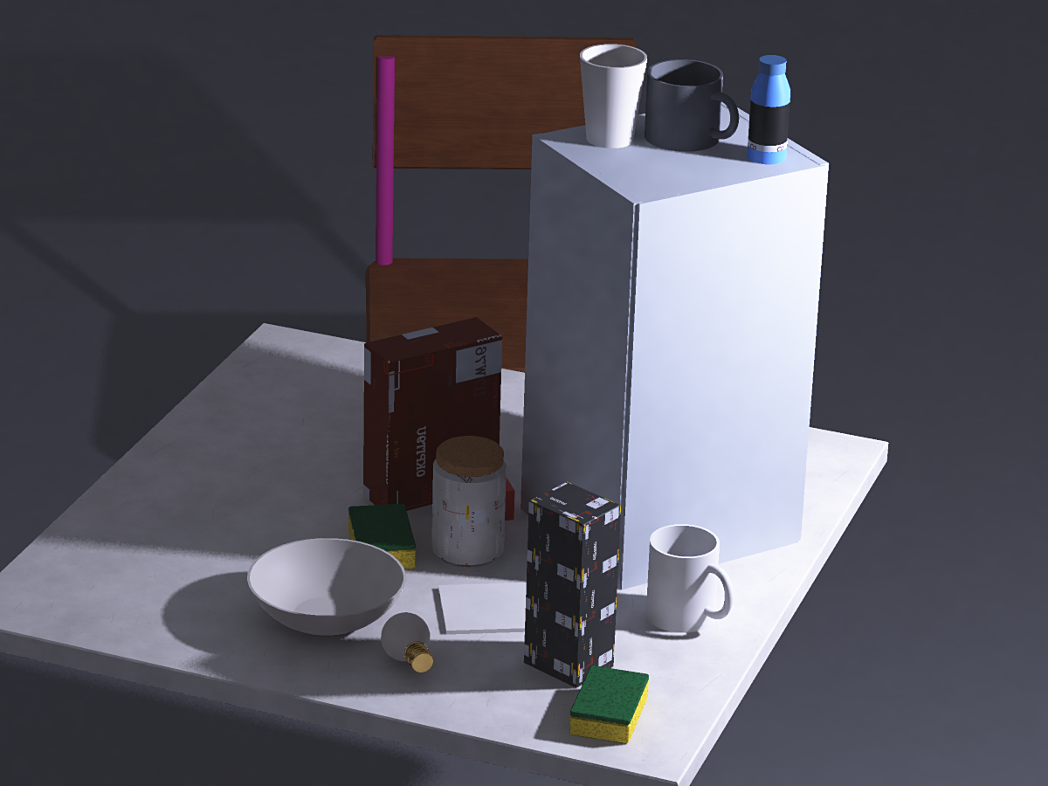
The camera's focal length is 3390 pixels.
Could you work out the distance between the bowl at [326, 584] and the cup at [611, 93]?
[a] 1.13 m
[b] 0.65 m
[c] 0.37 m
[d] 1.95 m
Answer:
b
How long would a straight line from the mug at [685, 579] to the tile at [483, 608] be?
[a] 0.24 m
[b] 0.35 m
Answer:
a
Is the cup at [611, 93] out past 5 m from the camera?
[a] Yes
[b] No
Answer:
b
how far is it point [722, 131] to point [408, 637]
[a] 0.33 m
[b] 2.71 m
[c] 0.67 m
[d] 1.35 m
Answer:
c
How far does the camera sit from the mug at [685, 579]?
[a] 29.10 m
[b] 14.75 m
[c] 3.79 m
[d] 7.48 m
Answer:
c
